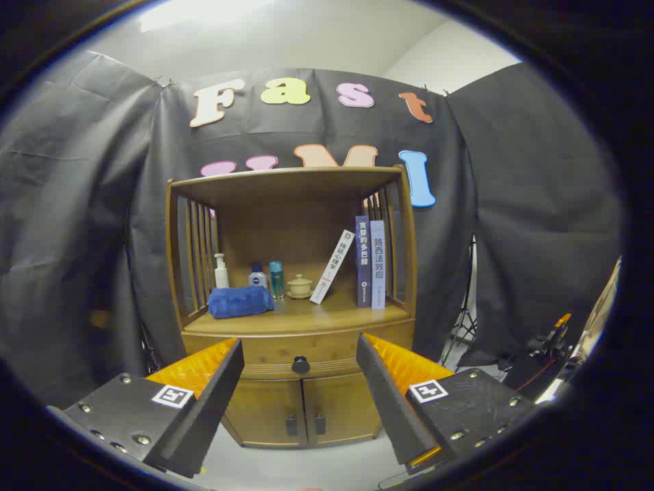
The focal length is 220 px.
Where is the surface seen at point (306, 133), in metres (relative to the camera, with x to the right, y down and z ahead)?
(-0.073, -0.542, 0.827)

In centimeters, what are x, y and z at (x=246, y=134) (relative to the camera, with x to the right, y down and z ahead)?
(-31.7, -54.3, 78.3)

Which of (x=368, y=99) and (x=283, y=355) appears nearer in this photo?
(x=283, y=355)

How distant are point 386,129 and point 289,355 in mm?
1084

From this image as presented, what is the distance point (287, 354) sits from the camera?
417 millimetres

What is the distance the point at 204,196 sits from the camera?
0.522 m

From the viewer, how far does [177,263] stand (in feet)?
1.357

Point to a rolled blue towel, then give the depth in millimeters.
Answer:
(240, 301), 506 millimeters

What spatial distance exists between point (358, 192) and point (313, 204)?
0.606 ft

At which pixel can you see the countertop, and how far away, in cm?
[302, 315], 52.7 cm

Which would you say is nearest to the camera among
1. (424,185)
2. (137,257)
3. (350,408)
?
(350,408)

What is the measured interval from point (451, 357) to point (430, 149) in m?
1.421

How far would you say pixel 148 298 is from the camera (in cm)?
60.8

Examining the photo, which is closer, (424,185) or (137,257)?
(137,257)

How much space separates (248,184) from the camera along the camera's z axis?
19.23 inches

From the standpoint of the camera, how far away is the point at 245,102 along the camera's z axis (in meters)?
0.792

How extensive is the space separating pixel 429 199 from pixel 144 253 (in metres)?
1.198

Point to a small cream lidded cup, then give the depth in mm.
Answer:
(300, 286), 669 mm

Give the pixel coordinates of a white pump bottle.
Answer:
[221,271]

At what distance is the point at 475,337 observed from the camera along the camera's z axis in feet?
3.298

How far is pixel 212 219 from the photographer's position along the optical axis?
2.312 feet

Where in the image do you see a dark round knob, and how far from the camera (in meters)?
(300,365), 0.388 meters
